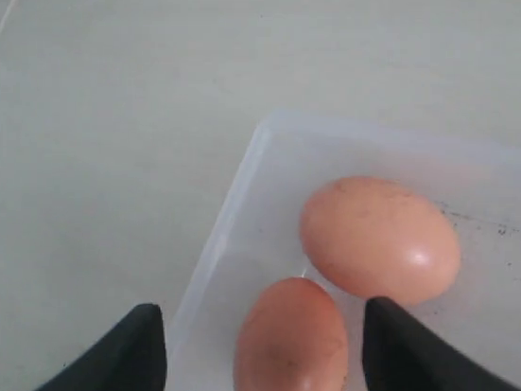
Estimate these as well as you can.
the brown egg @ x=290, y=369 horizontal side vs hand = right
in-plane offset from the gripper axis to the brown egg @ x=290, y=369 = 1.0 cm to the right and 3.1 cm down
